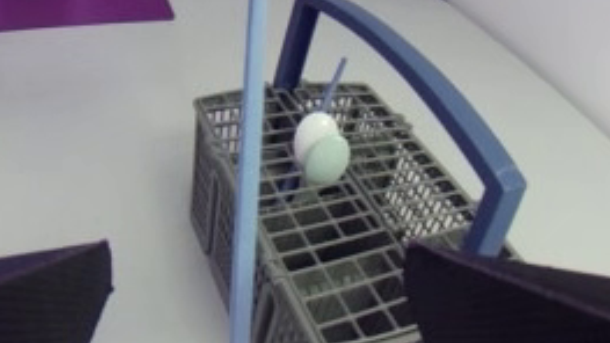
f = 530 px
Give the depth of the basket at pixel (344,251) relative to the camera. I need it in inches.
11.7 in.

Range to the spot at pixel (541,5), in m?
0.788 m.

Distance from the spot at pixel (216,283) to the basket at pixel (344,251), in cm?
13.7 cm.

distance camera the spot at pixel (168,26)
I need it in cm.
70.7 cm.

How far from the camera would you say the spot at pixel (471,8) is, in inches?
37.2 in.

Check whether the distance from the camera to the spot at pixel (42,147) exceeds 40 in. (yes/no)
No.

